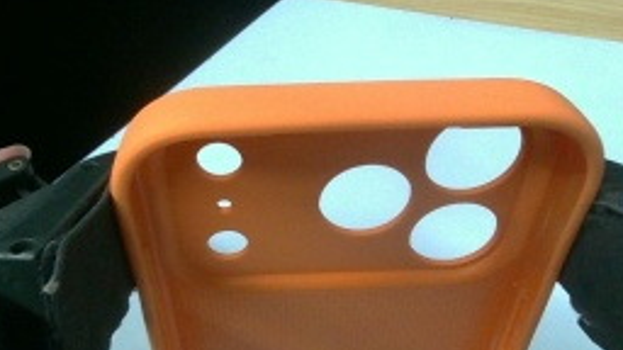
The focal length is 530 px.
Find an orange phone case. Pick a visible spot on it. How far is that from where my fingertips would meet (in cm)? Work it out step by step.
Where the fingertips would meet: at (332, 192), depth ≈ 11.2 cm
Orange phone case: at (339, 334), depth ≈ 9.9 cm
Ahead = object depth - fingertip depth = 9.9 - 11.2 = -1.3 cm
Right of the fingertips ≈ 0.0 cm
Down from the fingertips ≈ 2.6 cm
Distance = √(ahead² + right² + down²) = √((-1.3)² + 0.0² + 2.6²) = 2.9 cm
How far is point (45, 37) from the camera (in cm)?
94.4
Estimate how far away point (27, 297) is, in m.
0.063
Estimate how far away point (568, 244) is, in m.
0.083
